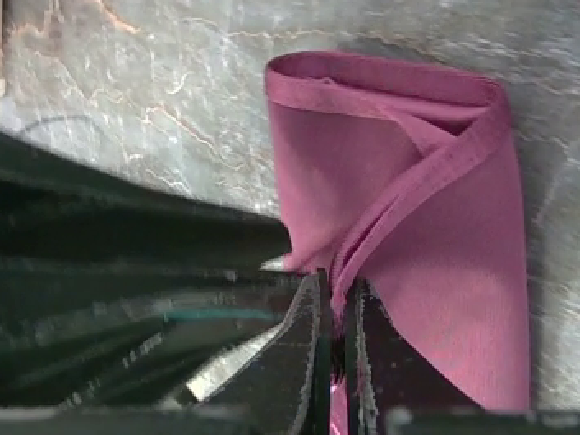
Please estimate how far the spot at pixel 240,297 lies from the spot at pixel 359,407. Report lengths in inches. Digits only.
2.6

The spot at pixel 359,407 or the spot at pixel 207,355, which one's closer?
spot at pixel 359,407

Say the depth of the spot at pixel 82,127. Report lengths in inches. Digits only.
13.9

